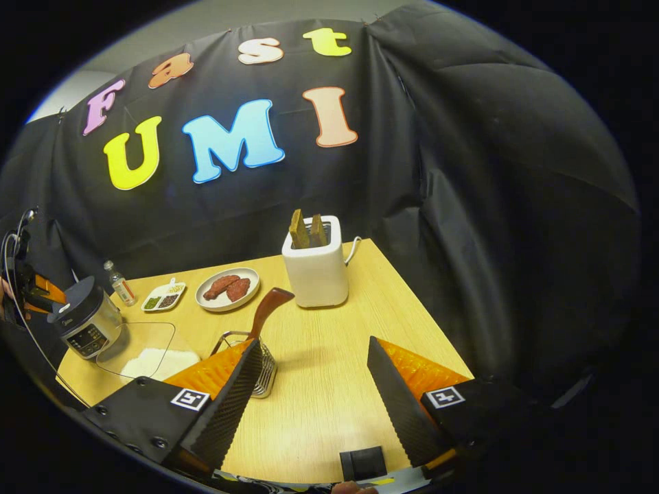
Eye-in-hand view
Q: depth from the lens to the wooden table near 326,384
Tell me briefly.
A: Estimated at 11.1 cm.
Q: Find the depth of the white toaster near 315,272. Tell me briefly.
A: The camera is 16.5 cm from the white toaster near 315,272.
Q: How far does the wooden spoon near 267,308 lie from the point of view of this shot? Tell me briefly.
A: Its depth is about 10.0 cm.
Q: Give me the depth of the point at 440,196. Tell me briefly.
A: Close to 29.5 cm.
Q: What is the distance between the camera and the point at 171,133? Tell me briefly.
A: About 22.0 cm.
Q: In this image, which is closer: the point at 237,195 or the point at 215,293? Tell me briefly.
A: Pretty sure it's the point at 215,293.
